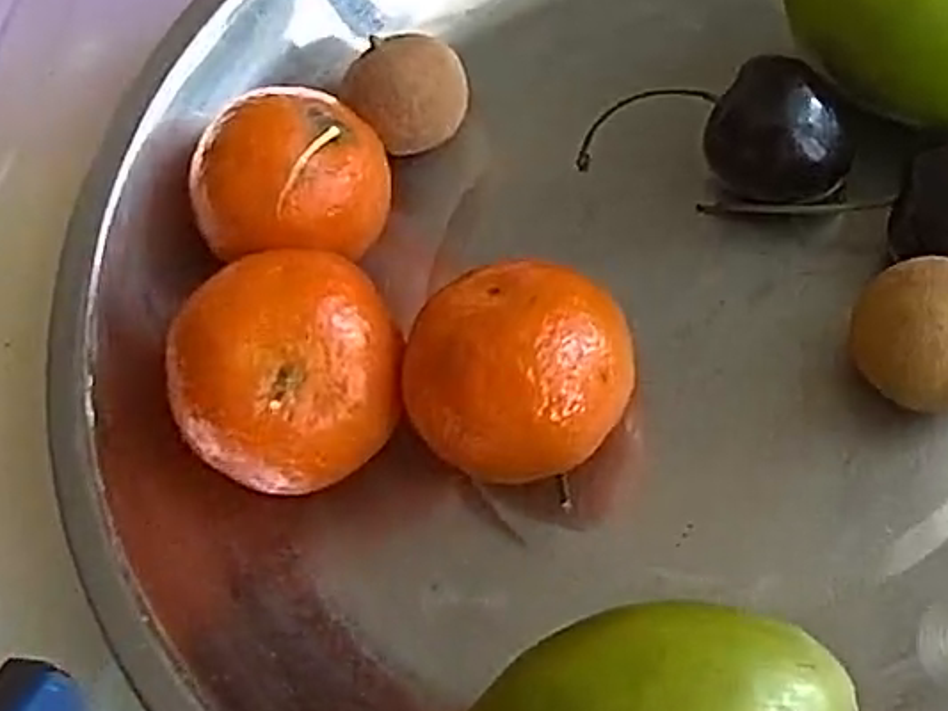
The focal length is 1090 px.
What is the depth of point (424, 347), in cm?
16.8
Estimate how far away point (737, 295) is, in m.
0.193
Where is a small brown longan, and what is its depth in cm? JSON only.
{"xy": [413, 80], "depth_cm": 20.2}
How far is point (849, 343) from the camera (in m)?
0.176
